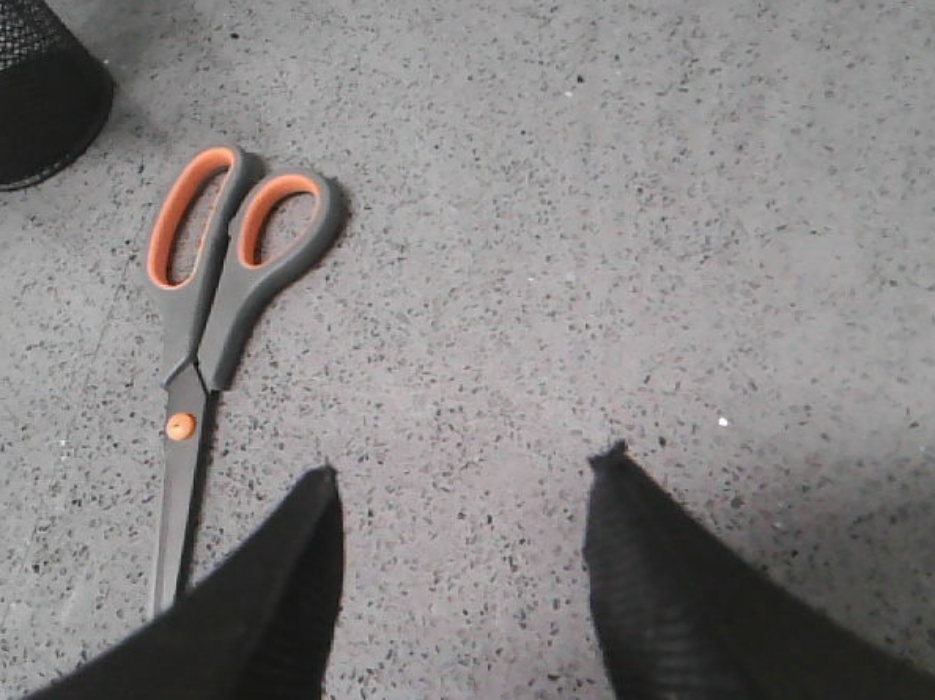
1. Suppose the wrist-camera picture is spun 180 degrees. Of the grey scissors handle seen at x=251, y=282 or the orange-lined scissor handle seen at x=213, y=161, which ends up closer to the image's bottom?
the orange-lined scissor handle
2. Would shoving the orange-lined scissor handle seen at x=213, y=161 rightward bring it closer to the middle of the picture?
yes
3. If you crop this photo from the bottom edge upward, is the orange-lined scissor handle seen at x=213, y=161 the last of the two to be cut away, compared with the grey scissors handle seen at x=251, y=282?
yes
